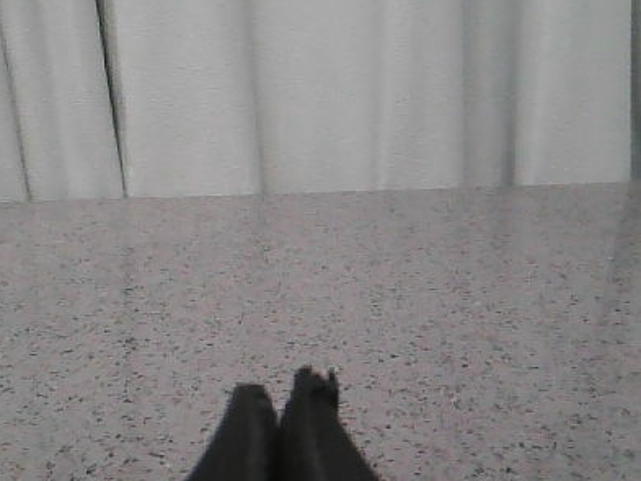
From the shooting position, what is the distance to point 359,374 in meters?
0.359

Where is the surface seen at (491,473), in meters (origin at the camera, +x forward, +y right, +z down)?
(0.292, 0.060, 0.082)

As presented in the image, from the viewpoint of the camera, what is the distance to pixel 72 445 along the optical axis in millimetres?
306

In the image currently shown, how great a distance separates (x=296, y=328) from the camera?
400 mm

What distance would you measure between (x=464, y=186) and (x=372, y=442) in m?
0.361

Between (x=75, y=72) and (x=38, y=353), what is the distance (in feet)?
0.877

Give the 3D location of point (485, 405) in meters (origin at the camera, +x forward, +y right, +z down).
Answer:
(0.335, 0.067, 0.067)

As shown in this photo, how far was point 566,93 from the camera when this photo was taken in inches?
24.37

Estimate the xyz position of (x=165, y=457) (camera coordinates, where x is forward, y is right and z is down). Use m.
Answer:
(0.299, -0.058, 0.080)

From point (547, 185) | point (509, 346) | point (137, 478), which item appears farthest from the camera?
point (547, 185)

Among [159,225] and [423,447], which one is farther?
[159,225]

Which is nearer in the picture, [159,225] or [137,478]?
[137,478]

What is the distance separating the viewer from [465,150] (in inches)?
25.38

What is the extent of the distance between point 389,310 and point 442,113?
0.241 meters

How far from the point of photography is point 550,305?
42.7cm

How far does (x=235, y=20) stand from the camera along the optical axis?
57.9 cm

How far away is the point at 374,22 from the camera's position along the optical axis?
592 millimetres

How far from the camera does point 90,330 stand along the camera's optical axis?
15.66 inches

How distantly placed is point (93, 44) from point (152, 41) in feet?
0.141

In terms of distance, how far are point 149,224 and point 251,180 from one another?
0.101 meters

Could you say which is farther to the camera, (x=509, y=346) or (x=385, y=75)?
(x=385, y=75)

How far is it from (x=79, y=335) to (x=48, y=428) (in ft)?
0.269

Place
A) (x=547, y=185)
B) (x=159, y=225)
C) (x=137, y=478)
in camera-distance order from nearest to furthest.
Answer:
1. (x=137, y=478)
2. (x=159, y=225)
3. (x=547, y=185)
